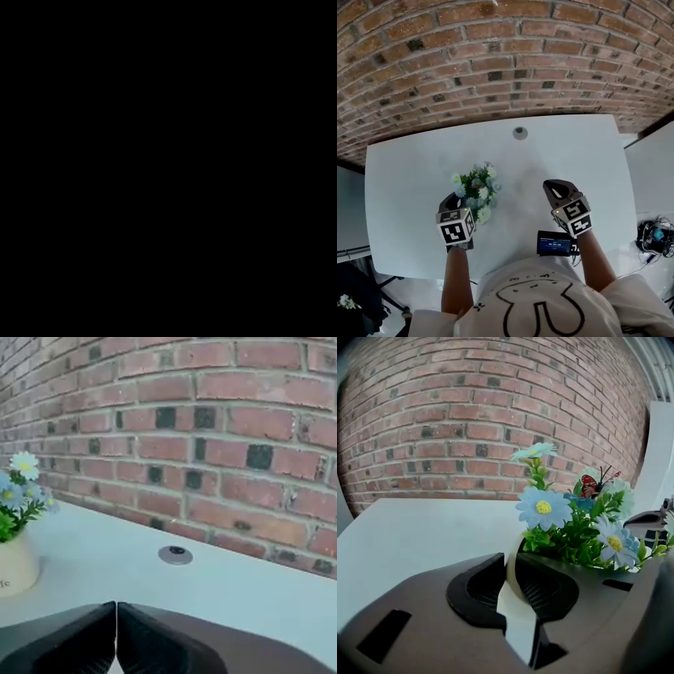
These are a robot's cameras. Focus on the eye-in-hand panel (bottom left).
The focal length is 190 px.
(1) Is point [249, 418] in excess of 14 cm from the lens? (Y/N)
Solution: Y
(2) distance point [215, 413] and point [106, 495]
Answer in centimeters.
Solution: That's roughly 31.9 cm.
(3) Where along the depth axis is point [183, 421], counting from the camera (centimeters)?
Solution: It's about 35.9 cm away.
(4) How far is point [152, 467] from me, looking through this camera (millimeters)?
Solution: Close to 411 mm.
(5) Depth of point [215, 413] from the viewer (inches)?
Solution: About 13.1 in from the camera.
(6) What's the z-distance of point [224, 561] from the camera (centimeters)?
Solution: Roughly 33.5 cm.
